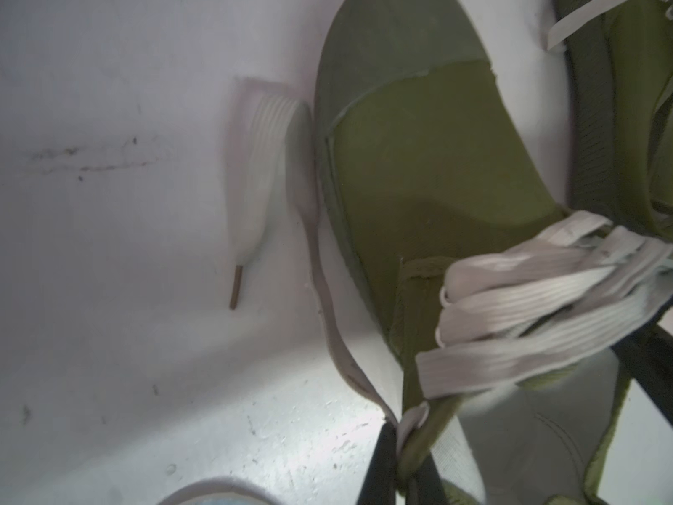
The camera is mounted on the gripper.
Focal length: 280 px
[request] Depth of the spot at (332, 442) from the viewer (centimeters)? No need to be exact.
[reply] 14 centimeters
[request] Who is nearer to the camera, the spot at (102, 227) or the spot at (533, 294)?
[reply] The spot at (533, 294)
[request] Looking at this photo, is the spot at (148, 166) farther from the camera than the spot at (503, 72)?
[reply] No
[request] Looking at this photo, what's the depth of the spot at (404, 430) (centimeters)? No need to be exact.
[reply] 7 centimeters
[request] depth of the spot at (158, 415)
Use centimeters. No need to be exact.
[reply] 12 centimeters
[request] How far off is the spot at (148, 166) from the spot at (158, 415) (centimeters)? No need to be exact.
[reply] 9 centimeters
